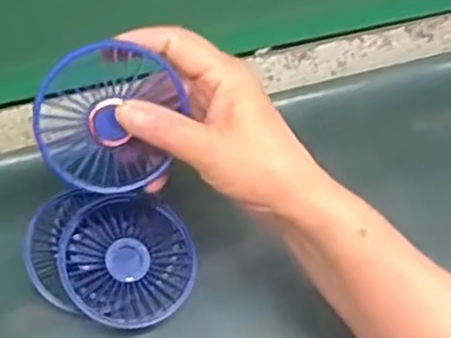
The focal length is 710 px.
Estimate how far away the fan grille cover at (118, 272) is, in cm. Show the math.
Opposite edges: (56, 263), (196, 263)
Physical size ≈ 9.4 cm
Size in the image = 196 - 56 = 140 px
Distance from the camera = focal length · physical size / size in the image = 710 · 9.4 / 140 = 47.7 cm
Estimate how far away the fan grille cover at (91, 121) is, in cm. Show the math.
Opposite edges: (32, 115), (189, 115)
Physical size ≈ 8.9 cm
Size in the image = 189 - 32 = 157 px
Distance from the camera = focal length · physical size / size in the image = 710 · 8.9 / 157 = 40.2 cm
